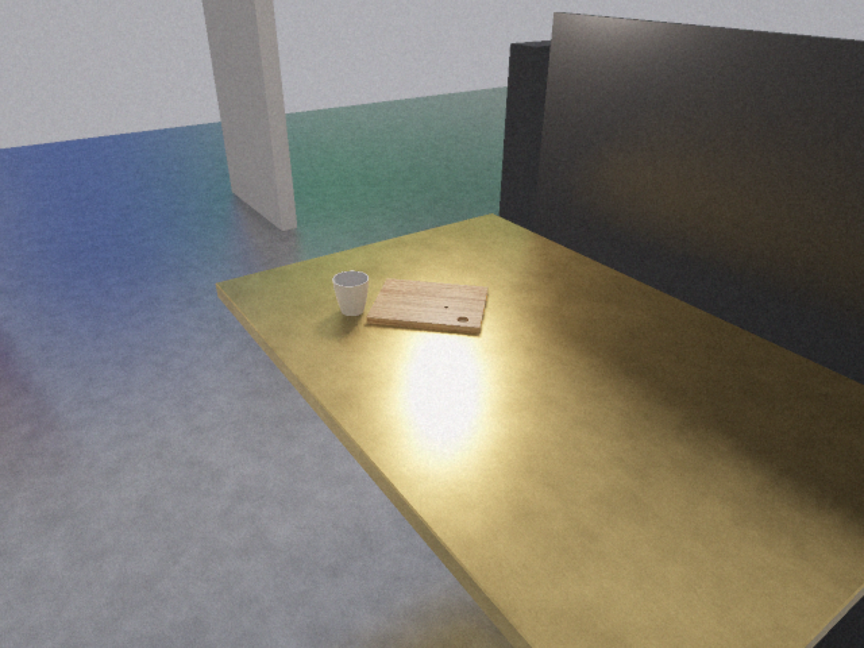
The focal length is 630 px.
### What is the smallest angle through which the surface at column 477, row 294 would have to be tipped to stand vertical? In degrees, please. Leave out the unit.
90

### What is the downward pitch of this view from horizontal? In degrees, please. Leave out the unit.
30

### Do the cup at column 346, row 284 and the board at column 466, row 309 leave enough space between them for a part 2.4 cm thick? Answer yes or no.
No.

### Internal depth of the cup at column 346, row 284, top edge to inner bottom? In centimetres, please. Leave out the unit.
5.3

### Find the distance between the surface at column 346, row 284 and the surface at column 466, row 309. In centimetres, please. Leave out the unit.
20.0

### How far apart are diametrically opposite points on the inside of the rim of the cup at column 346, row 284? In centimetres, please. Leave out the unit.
5.4

